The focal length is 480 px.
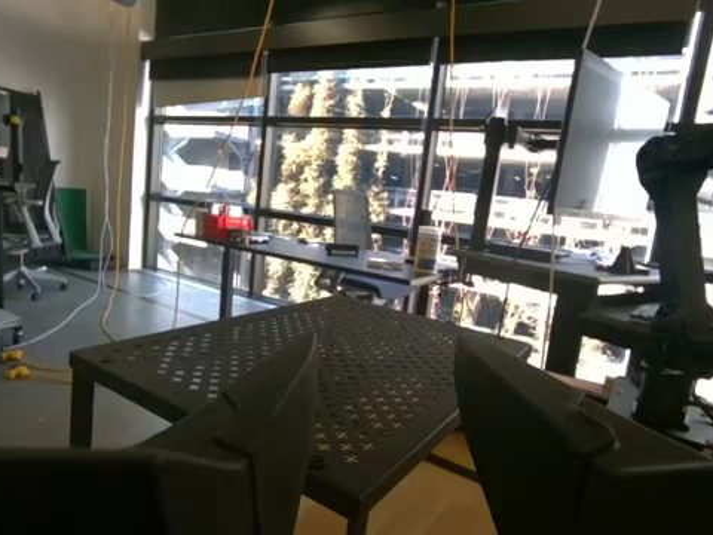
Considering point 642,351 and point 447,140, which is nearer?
point 642,351

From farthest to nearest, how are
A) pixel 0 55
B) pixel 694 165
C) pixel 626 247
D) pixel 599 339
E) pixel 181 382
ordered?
pixel 0 55 > pixel 626 247 > pixel 599 339 > pixel 694 165 > pixel 181 382

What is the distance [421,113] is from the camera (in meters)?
3.38

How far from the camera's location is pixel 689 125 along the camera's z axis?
0.64m

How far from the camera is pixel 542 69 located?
2.97 m

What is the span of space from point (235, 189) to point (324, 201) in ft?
3.04

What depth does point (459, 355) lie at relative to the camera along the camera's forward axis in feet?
0.34

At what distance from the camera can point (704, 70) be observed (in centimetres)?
267.7

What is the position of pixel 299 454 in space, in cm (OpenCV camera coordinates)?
(-1.0, 3.3, 8.4)

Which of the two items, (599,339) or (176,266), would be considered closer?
(599,339)

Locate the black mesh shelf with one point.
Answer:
[351,357]

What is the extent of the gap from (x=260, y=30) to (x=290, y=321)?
4031mm

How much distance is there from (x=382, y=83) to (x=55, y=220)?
108.69 inches

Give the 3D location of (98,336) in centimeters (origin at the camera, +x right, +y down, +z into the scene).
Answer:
(-164.4, 44.0, 298.8)

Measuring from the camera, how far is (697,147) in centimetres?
62.1

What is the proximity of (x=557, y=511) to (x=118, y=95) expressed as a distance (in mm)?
5230

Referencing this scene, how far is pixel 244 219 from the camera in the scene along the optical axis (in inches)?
108.97

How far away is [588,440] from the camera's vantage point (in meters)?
0.06
